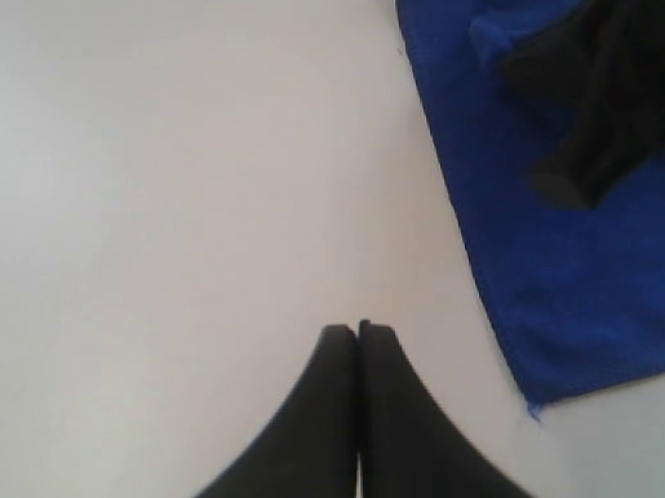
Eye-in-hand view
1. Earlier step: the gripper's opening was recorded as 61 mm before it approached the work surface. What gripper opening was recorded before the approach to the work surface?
61 mm
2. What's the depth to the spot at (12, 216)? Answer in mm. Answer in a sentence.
The distance from the camera to the spot at (12, 216) comes out to 348 millimetres.
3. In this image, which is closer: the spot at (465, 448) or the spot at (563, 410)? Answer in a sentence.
Measured from the camera, the closer of the spot at (465, 448) and the spot at (563, 410) is the spot at (465, 448).
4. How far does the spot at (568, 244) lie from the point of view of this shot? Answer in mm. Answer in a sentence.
The camera depth at the spot at (568, 244) is 336 millimetres.
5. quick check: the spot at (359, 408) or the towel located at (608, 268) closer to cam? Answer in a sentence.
Of the spot at (359, 408) and the towel located at (608, 268), the one in front from the camera's view is the spot at (359, 408).
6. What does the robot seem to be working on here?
It seems to be handling a piece of cloth on a flat surface.
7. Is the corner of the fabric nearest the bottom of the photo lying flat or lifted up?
That corner is lying flat on the surface.
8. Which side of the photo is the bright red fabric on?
The fabric is on the right side, but it is dark blue rather than red.
